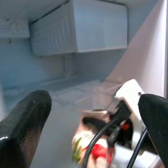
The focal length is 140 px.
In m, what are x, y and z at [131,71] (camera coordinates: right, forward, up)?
(0.135, 0.399, 0.034)

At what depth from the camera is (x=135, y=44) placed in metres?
0.371

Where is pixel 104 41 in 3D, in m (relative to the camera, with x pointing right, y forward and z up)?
(0.050, 0.343, 0.102)

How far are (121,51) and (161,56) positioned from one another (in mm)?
106

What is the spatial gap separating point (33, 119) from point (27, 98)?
0.044 feet

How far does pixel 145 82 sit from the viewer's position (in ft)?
1.252

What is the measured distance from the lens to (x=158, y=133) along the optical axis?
7.8 centimetres

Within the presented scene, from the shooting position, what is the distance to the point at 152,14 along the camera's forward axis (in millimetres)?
327

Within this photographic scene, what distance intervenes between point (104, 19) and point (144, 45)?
121mm

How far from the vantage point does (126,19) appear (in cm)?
37.0

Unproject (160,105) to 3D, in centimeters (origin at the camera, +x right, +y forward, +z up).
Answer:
(4.2, 7.7, -1.2)

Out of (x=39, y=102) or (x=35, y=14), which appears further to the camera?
(x=35, y=14)

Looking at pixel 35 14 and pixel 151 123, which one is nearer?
pixel 151 123

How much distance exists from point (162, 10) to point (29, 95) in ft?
1.166

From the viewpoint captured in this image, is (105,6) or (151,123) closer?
(151,123)

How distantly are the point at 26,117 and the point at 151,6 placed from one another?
0.372 m

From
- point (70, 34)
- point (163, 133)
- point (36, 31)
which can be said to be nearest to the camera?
point (163, 133)

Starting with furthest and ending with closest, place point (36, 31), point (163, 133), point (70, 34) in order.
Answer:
1. point (36, 31)
2. point (70, 34)
3. point (163, 133)

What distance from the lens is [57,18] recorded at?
29.5cm

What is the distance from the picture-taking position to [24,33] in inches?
16.10

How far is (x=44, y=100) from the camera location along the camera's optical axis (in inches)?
3.42

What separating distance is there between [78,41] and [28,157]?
25.2 cm

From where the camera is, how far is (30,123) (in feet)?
0.218
